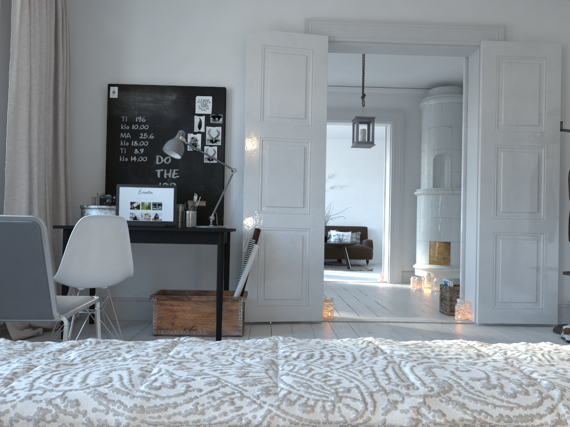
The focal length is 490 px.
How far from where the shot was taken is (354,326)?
12.9 feet

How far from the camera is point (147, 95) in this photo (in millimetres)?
3994

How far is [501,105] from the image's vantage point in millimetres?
4067

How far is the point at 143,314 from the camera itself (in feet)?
13.2

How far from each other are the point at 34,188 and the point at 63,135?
0.69 meters

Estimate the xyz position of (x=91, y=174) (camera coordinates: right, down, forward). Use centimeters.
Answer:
(-158, -39, 403)

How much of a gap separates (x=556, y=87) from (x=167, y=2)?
3.28m

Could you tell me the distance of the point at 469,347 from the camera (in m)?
0.70

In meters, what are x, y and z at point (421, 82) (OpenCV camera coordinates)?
(1.88, -1.93, 6.78)

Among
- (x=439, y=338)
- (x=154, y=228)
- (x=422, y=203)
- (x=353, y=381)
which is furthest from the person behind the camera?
(x=422, y=203)

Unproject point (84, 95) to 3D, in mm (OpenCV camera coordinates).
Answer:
(-1635, -1036, 4033)

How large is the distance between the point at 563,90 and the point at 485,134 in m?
0.81

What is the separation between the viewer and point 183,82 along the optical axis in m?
4.06

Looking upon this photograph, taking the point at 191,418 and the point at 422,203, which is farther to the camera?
the point at 422,203

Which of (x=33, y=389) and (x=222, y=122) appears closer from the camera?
(x=33, y=389)

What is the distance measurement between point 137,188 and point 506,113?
301 cm

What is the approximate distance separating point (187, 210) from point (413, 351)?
348 centimetres

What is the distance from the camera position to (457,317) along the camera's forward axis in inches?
166

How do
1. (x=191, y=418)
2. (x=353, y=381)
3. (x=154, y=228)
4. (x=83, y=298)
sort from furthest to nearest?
(x=154, y=228)
(x=83, y=298)
(x=353, y=381)
(x=191, y=418)

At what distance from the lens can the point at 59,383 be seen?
0.53 m

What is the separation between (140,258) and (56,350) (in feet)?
11.4

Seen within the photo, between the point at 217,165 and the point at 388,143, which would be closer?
the point at 217,165

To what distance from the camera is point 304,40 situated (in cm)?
399
